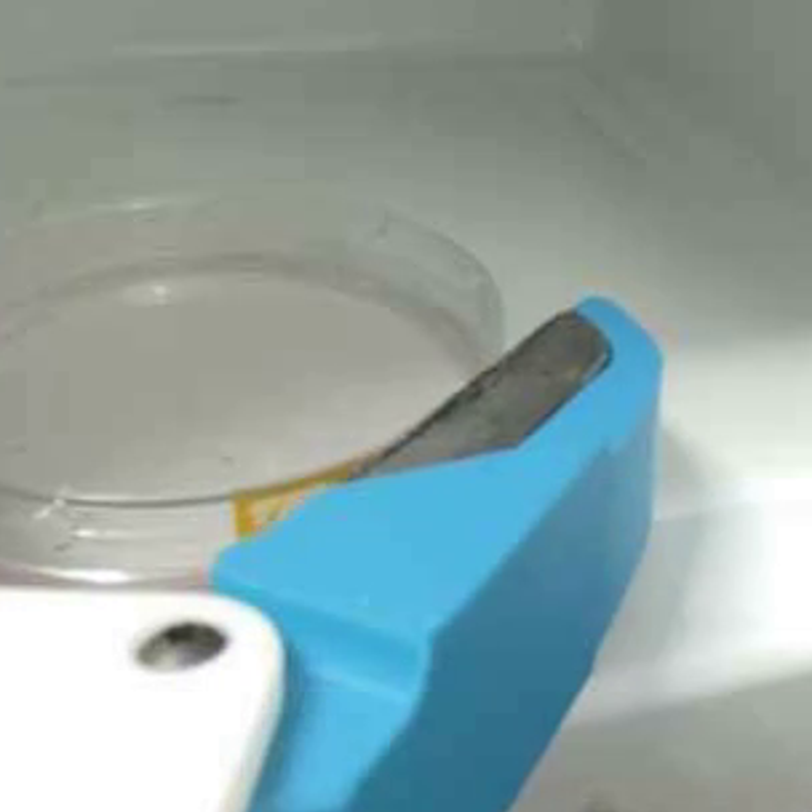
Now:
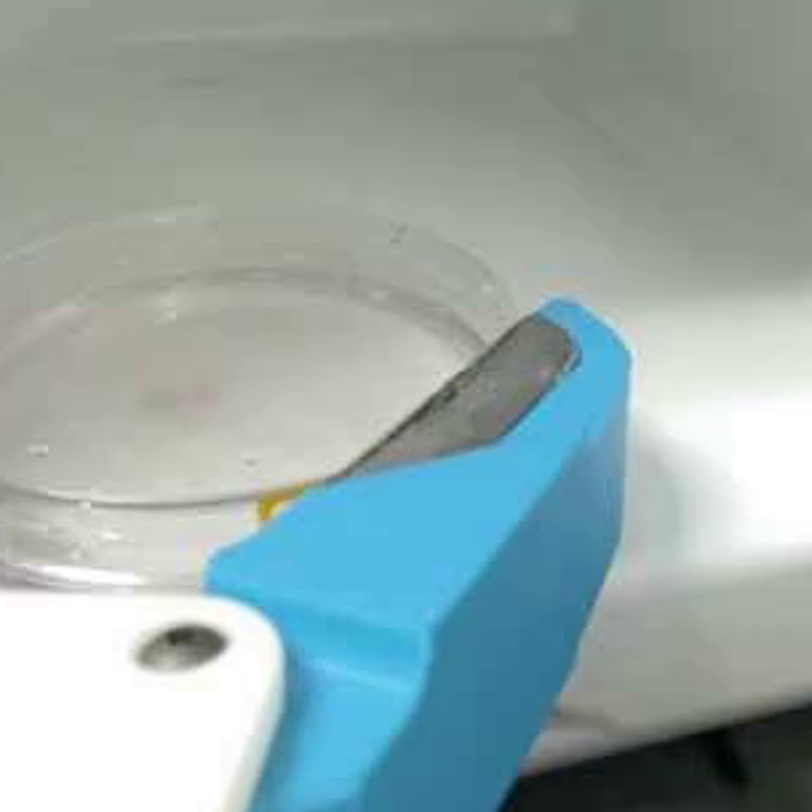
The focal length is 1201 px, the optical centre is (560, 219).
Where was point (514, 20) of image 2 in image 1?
[529, 33]
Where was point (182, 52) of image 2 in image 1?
[183, 68]
